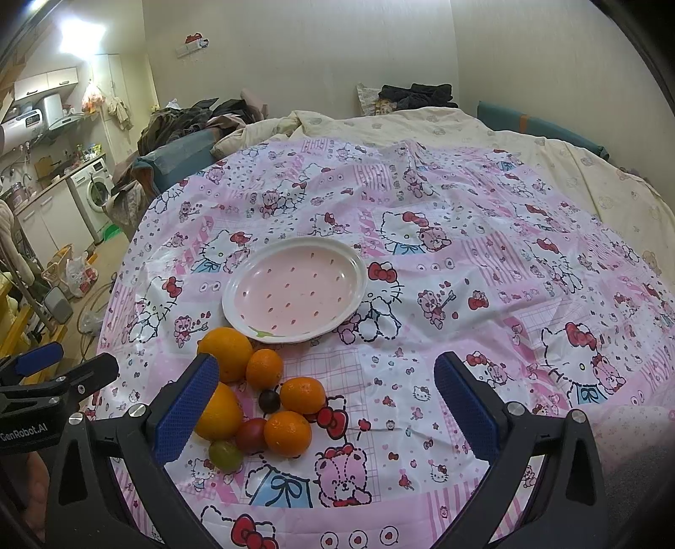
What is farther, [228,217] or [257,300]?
[228,217]

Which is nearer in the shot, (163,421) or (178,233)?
(163,421)

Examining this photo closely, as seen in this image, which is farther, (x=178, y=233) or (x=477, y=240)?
(x=178, y=233)

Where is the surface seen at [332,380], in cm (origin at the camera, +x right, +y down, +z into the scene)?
(0.5, 10.2, 25.6)

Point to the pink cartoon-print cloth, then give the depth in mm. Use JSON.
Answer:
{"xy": [484, 270], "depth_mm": 319}

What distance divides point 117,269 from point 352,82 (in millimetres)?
2041

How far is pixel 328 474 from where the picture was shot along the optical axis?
0.567 ft

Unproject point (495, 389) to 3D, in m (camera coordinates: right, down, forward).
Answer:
(0.173, 0.111, 0.210)

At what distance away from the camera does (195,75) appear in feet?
3.58

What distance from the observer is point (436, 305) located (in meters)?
0.30

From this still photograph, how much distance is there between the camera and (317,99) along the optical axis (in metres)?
1.32

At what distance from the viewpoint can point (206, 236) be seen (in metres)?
0.48

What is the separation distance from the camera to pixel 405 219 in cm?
45.3

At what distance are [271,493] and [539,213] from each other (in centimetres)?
66.6

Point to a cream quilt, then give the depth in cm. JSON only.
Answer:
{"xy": [463, 127], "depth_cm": 93.0}

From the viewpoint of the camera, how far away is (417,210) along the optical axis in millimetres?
472

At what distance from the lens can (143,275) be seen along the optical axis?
397 mm

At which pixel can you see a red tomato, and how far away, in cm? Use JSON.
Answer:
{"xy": [250, 435], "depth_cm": 19.9}

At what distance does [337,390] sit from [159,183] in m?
0.59

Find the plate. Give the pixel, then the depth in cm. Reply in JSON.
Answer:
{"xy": [295, 287], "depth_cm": 37.6}

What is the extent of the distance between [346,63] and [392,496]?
6.032 ft

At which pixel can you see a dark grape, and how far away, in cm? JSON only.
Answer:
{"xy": [269, 400], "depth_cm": 23.9}
